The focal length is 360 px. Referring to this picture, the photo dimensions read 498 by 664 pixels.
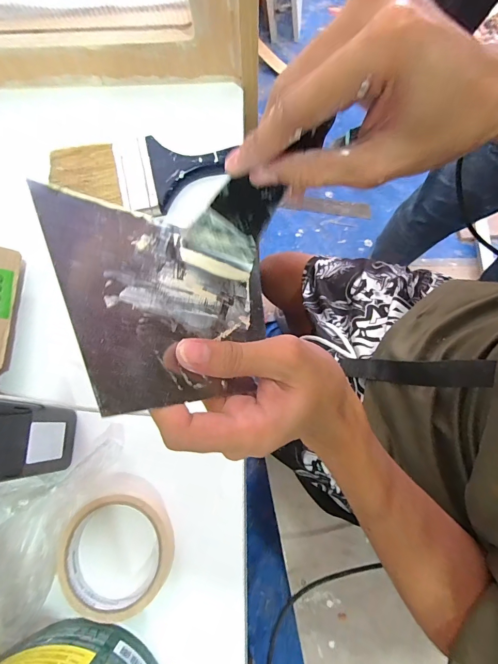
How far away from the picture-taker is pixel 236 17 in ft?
1.234

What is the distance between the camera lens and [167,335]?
0.174 metres

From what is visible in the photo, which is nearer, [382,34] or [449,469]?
[382,34]

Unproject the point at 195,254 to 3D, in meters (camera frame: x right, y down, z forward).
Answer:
(-0.031, -0.045, 0.206)

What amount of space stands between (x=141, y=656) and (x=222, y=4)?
0.600m

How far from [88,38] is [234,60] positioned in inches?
6.53

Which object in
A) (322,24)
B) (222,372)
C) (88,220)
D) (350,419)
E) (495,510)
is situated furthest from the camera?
(322,24)

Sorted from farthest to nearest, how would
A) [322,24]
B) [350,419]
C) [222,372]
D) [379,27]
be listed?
[322,24]
[350,419]
[222,372]
[379,27]

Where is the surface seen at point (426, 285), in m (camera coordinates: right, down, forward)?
(0.236, -0.062, 0.477)

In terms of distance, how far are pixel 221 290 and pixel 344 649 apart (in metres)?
0.513

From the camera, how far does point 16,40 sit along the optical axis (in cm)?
40.5

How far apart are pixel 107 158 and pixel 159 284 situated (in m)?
0.296

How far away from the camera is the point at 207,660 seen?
1.205 meters

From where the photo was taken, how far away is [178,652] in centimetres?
119.1

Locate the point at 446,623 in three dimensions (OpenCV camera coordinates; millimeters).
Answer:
(143, 212, 259)

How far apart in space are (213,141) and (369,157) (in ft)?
1.106

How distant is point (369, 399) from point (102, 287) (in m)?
0.344

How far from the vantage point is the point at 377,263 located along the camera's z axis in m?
0.541

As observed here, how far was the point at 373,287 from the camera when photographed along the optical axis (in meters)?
0.513

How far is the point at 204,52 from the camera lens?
0.411 m

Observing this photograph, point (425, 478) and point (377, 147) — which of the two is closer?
point (377, 147)

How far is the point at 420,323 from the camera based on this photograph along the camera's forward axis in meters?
0.425
